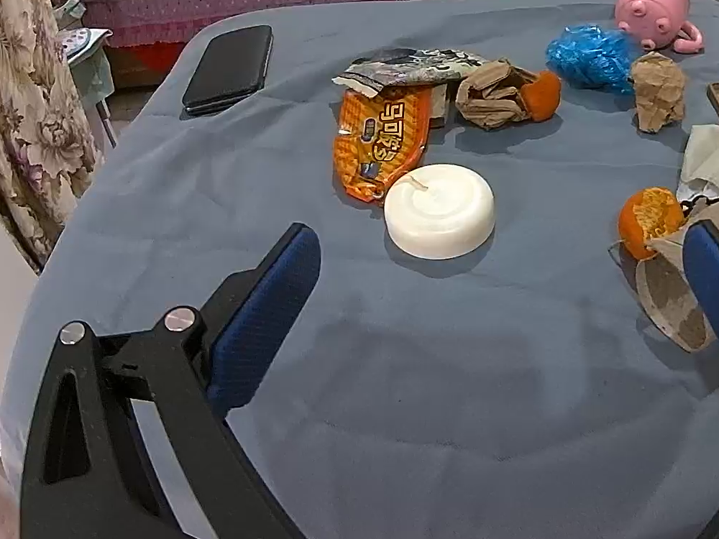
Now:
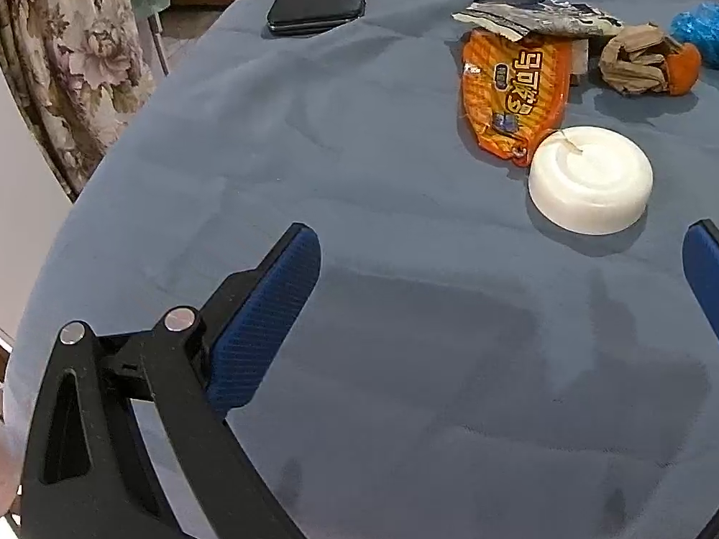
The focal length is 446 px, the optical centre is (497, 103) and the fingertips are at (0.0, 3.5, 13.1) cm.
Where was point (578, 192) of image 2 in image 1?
[422, 223]
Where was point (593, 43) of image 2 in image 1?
[451, 86]
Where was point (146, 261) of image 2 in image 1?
[95, 311]
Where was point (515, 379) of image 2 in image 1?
[364, 384]
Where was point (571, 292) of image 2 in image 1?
[413, 309]
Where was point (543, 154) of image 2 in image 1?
[393, 194]
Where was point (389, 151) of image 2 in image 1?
[276, 205]
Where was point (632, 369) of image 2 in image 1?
[466, 372]
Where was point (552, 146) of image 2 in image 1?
[402, 186]
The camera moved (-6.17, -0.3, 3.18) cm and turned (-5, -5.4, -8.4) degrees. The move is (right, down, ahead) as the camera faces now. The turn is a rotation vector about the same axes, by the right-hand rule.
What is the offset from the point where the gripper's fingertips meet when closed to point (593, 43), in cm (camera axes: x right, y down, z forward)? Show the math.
In image 1: (451, 86)
Lens distortion: small
Corrected for the turn = (451, 86) rotated by (5, 5.4, 8.4) degrees = (499, 44)
Parallax in x = 499 − 593 = -94 px
Pixels from centre = 499 − 497 = 2 px
Depth = (focal length × move right − pixels from centre × move ahead) ÷ parallax = (446 × (-6.17) − 2 × 3.18) ÷ (-94) = (-2751.82 − 6.36) ÷ (-94) = -2758.18 ÷ (-94) = 29.3 cm
Right of the camera = (x − centre x) × depth ÷ focal length = (593 − 497) × 29.3 ÷ 446 = 6.3 cm
Down from the camera = (y − centre y) × depth ÷ focal length = (43 − 103) × 29.3 ÷ 446 = -3.9 cm
From the fingertips = (right, down, depth) − fingertips = (6.3, -3.9, 29.3) − (0.0, 3.5, 13.1) = (6.3, -7.4, 16.2) cm
If I closed now, would that point be between the fingertips? no
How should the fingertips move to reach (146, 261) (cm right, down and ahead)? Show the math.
In image 1: (95, 311)
Lens distortion: too large to triangulate
Depth ≈ 14.4 cm
Right of the camera ≈ -15.8 cm
Down from the camera ≈ 7.1 cm
From the fingertips = (right, down, depth) − fingertips = (-15.8, 7.1, 14.4) − (0.0, 3.5, 13.1) = (-15.8, 3.6, 1.3) cm
If I closed now, would that point be between the fingertips? no
